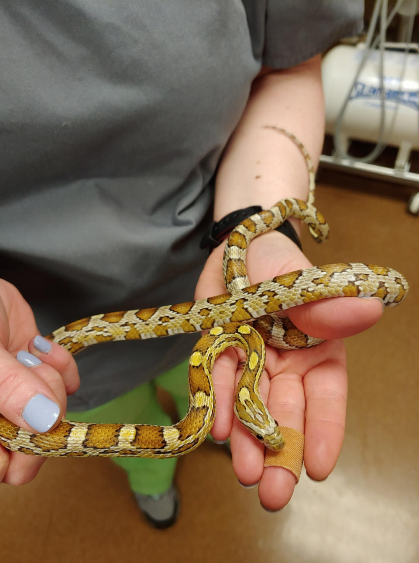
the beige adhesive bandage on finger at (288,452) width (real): 2.1 centimeters
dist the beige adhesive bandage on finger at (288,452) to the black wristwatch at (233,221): 16.2 centimeters
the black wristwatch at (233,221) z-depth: 35.4 centimeters
